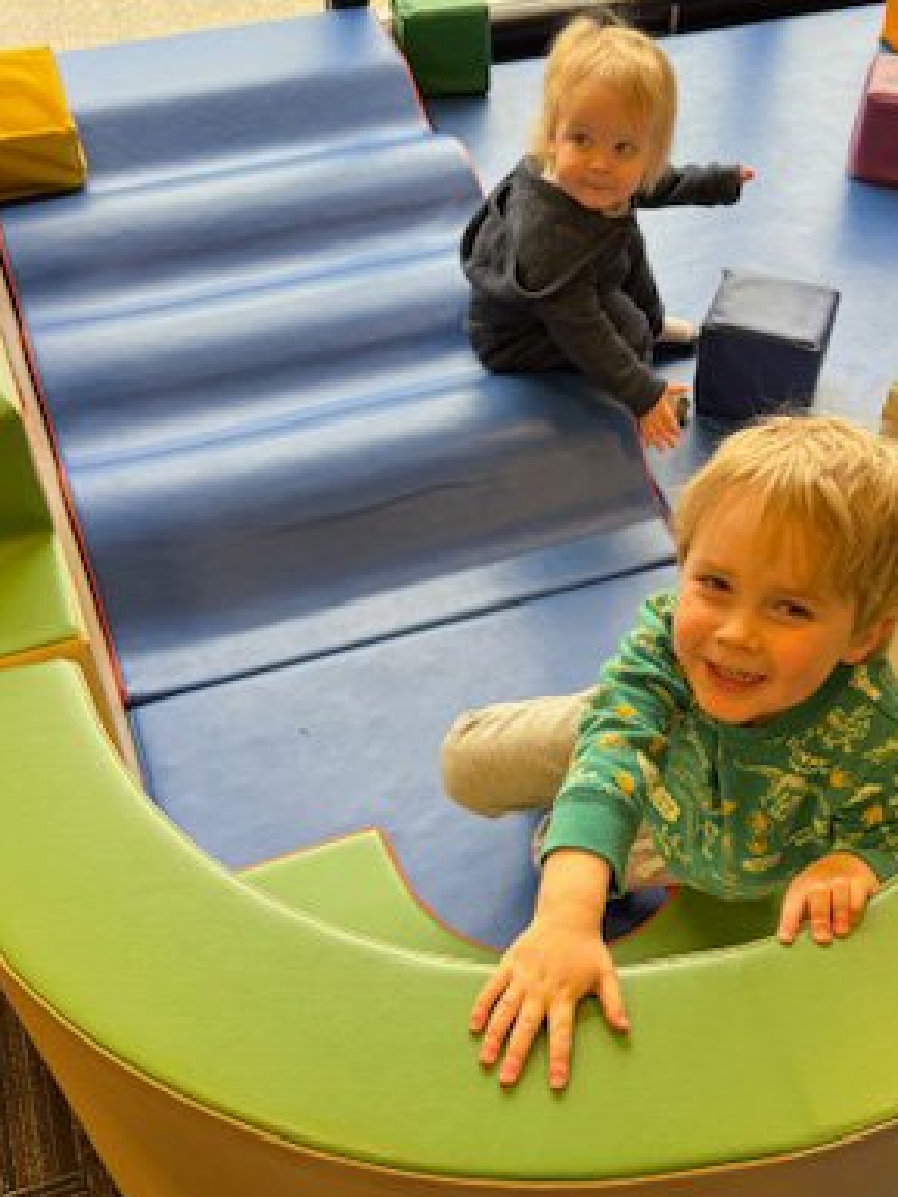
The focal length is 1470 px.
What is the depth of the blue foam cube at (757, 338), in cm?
244.7
